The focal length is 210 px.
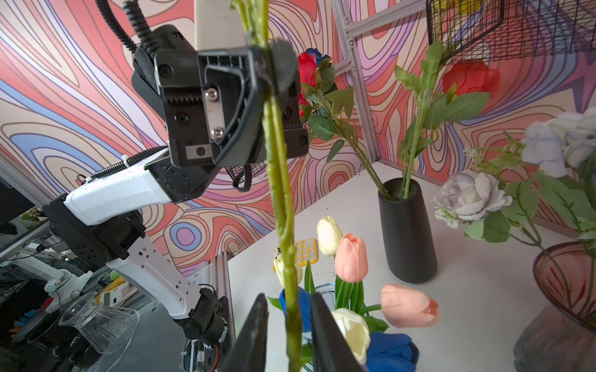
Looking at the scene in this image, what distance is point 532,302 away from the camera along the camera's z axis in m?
0.359

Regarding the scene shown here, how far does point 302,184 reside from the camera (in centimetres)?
86.2

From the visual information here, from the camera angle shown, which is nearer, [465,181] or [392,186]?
[465,181]

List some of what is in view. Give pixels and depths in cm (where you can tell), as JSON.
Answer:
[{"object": "black vase", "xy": [408, 231], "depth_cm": 40.7}, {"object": "dark red glass vase", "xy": [563, 283]}, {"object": "main stem", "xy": [279, 193]}]

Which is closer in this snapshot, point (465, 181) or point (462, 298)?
point (465, 181)

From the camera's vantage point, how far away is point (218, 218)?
78.5cm

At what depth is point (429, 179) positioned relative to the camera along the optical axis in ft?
2.225

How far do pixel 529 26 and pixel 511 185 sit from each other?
333 millimetres

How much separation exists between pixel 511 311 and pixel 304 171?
2.085 feet

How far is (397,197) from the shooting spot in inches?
15.70

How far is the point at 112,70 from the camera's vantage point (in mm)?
542

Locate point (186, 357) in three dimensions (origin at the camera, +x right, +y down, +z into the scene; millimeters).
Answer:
(-262, 417, 539)

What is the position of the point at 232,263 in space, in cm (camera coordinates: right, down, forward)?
(-20.2, 26.8, 76.9)

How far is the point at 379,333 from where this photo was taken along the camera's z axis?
7.29 inches

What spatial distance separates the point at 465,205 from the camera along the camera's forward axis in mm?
225

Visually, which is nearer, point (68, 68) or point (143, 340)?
point (68, 68)

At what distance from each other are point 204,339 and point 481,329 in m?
0.572

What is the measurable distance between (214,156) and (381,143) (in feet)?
2.782
